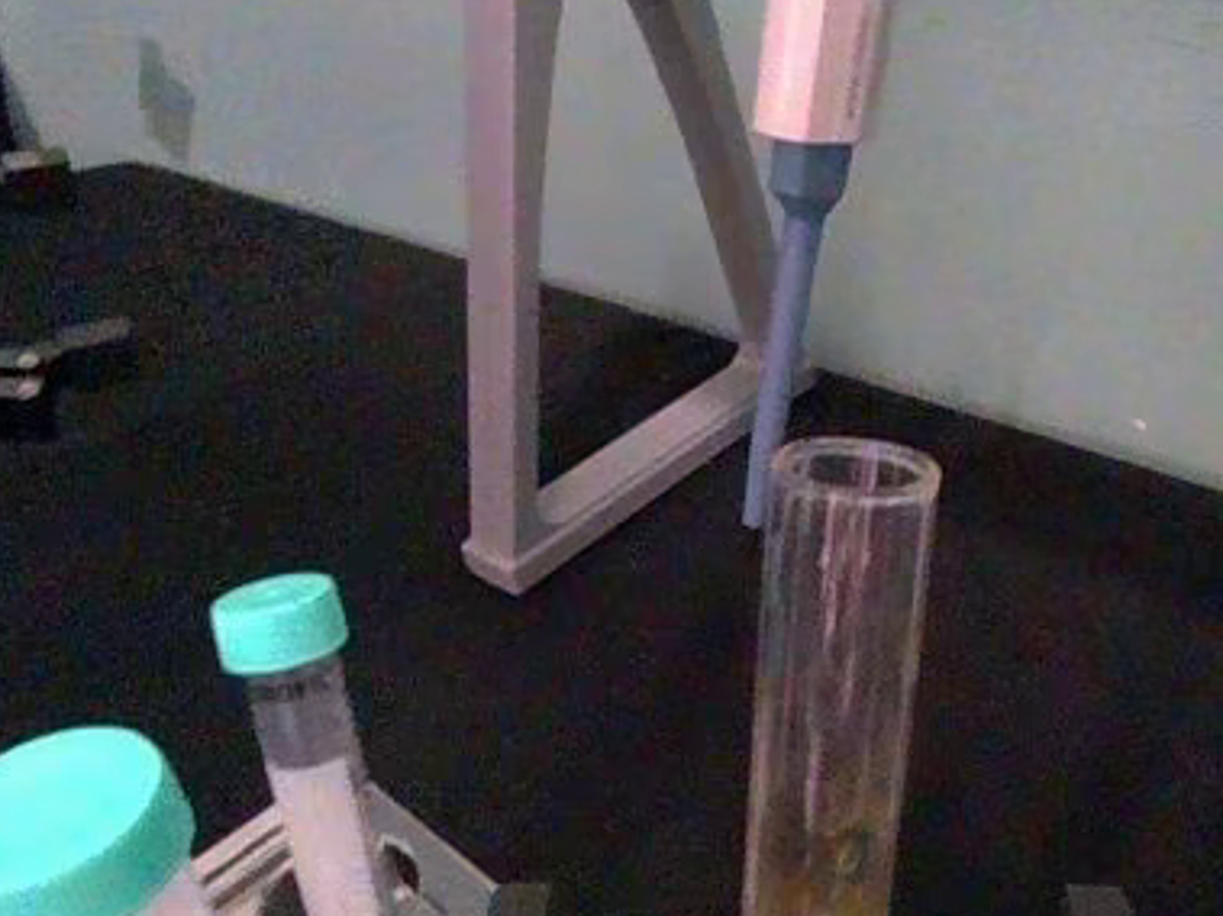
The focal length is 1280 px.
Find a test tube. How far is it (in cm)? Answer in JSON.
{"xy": [856, 504], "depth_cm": 12.5}
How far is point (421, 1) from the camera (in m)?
0.579
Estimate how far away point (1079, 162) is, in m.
0.410
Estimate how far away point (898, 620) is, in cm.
13.0
